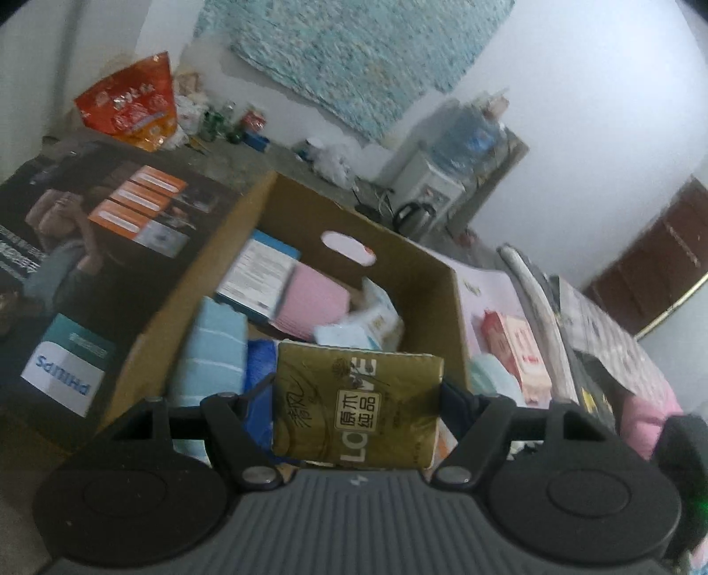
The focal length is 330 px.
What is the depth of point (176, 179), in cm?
50.8
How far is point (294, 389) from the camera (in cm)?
13.0
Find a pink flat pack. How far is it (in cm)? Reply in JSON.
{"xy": [310, 305], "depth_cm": 39.1}
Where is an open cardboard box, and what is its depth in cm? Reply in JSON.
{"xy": [447, 283], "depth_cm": 44.0}
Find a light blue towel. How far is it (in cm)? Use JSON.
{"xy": [213, 350], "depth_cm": 25.3}
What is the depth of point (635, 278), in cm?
215.6
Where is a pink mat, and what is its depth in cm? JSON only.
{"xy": [491, 288], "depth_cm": 75.3}
